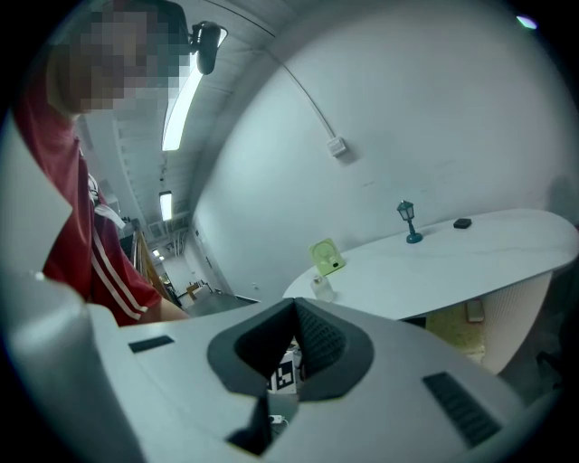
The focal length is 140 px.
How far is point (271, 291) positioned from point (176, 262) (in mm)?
5352

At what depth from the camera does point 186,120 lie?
1.097m

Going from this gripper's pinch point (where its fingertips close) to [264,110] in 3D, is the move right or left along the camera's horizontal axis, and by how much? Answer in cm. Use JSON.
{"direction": "left", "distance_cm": 22.7}

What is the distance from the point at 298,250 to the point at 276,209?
1.345 ft

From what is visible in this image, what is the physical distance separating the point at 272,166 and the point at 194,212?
2861 mm

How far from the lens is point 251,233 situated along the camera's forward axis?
1.534 metres

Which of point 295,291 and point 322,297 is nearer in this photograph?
point 322,297

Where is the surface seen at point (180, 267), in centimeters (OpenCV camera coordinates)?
(-465.8, 157.2, 460.2)

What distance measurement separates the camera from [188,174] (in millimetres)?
2079

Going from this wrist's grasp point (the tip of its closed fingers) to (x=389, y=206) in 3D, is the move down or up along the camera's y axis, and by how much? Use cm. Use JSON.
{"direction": "up", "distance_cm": 17.8}

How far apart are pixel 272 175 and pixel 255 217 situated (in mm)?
500

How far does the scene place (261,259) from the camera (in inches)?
62.49

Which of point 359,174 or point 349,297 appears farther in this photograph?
point 359,174

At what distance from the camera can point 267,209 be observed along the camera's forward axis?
4.054 feet

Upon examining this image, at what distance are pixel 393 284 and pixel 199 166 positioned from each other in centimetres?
280.0

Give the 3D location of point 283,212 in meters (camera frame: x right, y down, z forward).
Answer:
(-0.079, -0.137, 1.128)

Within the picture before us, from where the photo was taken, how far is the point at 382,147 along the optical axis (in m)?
0.577

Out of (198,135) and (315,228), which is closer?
(315,228)

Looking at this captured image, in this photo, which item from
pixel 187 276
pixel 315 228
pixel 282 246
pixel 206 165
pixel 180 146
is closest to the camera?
pixel 315 228

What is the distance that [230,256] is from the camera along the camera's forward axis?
2184 mm

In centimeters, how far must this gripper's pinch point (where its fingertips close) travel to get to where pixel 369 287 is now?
43.2

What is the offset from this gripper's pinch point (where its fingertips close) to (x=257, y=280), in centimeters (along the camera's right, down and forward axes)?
(-50.2, 68.4, 174.0)

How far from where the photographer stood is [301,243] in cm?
111.7

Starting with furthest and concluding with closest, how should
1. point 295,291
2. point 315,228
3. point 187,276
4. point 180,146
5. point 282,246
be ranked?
point 187,276 → point 180,146 → point 282,246 → point 315,228 → point 295,291

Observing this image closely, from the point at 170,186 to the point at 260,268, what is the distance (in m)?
2.416

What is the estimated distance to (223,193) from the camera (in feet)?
5.458

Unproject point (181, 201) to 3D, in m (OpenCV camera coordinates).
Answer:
(-2.792, -0.704, 2.821)
